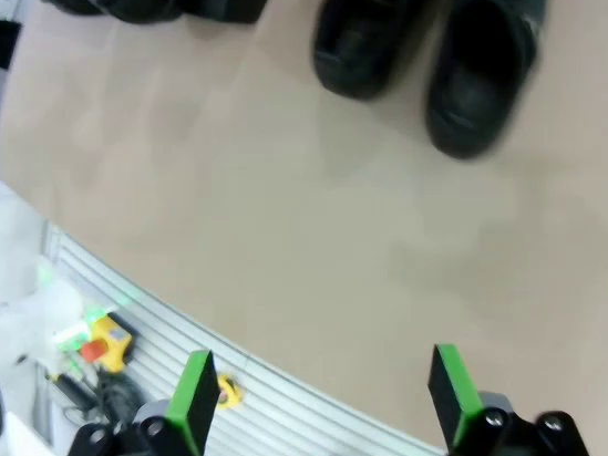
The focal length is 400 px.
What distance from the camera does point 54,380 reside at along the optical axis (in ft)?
2.557

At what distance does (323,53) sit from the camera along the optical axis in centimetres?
28.6

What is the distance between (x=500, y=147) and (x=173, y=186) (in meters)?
0.360

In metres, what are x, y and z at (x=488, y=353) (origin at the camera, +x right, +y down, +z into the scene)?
(0.187, 0.127, 0.362)

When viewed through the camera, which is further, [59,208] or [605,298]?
[59,208]

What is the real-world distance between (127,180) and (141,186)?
0.083 feet

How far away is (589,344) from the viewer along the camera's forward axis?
0.324m

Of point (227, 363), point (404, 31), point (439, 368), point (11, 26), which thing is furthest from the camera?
point (11, 26)

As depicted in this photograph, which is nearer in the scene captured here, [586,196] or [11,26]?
[586,196]

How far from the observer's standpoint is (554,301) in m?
0.334

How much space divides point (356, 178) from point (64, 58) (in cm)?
49.4

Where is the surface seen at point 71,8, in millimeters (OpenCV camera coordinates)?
(-248, -235, 329)

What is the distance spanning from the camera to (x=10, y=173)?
23.08 inches

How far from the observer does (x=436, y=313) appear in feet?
1.236

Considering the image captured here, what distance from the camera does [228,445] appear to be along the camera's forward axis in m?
0.669

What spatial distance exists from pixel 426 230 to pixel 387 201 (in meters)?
0.047

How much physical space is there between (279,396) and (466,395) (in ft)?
1.859

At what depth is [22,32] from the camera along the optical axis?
1.798 ft

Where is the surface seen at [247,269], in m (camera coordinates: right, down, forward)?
(-0.063, 0.046, 0.441)

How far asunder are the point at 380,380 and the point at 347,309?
8.8 cm

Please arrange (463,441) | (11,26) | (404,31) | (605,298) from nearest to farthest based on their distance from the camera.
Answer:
(463,441) → (404,31) → (605,298) → (11,26)

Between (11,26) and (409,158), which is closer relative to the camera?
(409,158)

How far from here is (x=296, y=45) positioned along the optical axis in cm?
39.0
